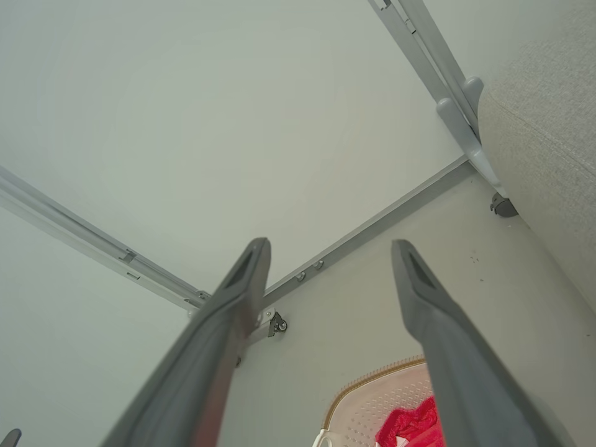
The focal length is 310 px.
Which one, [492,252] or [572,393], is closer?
[572,393]

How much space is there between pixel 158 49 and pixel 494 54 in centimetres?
71.4

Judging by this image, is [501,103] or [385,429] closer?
[501,103]

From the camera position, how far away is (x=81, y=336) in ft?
2.481

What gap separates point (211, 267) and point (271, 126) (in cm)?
53.2

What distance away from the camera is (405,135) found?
28.57 inches

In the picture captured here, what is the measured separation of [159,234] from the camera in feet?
3.161

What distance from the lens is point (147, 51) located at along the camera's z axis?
2.176 ft

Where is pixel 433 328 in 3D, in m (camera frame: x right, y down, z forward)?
(0.034, 0.027, 0.075)

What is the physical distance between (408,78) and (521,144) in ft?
1.331

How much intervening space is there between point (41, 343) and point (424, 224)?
37.64 inches

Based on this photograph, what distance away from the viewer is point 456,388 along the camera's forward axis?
61 mm

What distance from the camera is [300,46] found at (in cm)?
63.6

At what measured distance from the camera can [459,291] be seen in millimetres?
606

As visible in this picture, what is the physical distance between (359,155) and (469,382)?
2.446 ft

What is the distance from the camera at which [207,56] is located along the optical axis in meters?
0.661

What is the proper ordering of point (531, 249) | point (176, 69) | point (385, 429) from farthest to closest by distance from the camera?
1. point (176, 69)
2. point (531, 249)
3. point (385, 429)

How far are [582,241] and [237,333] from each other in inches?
12.04

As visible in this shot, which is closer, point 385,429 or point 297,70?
point 385,429

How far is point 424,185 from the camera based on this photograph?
2.620 ft

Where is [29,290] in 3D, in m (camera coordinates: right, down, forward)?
(-0.625, 0.156, 0.729)

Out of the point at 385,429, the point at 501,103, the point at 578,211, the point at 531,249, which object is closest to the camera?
the point at 578,211

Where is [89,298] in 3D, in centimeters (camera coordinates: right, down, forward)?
(-54.1, 19.4, 81.4)
